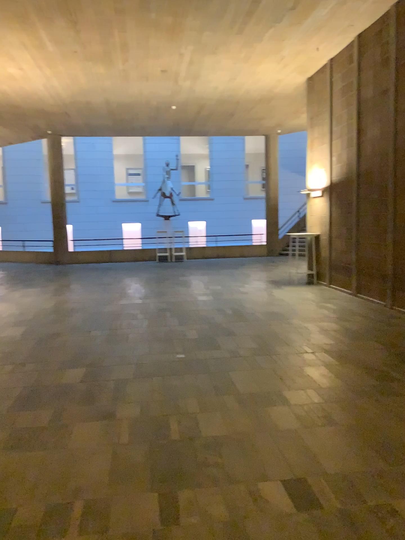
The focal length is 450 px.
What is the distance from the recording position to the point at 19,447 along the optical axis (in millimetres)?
3088

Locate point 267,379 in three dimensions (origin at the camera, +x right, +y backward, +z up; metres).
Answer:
(0.63, -4.27, -1.10)

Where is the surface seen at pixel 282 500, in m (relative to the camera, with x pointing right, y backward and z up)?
(0.45, -2.46, -1.30)

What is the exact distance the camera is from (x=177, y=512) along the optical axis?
238 cm

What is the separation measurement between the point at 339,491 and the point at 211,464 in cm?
78

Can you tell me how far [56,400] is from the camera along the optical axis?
386cm

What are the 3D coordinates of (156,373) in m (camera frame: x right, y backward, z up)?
(-0.46, -4.48, -1.09)

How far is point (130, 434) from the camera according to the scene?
3225 mm

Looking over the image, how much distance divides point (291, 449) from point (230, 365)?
176 centimetres

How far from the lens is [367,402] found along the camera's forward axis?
146 inches

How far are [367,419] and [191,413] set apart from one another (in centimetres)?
134

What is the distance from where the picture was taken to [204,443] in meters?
3.09

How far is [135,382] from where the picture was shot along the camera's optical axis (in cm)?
426

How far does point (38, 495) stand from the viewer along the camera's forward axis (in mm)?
2547

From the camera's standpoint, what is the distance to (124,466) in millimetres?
2816
